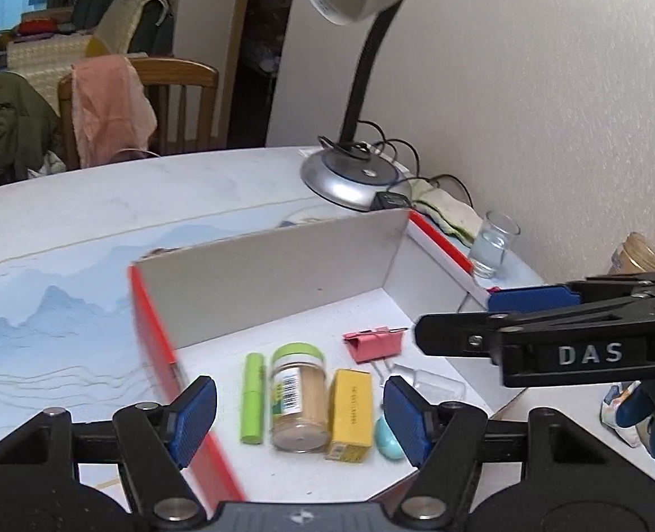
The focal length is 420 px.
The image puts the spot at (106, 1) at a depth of 228.1 centimetres.
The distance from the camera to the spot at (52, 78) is 139.1 centimetres.
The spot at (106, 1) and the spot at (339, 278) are 308.8 centimetres apart.
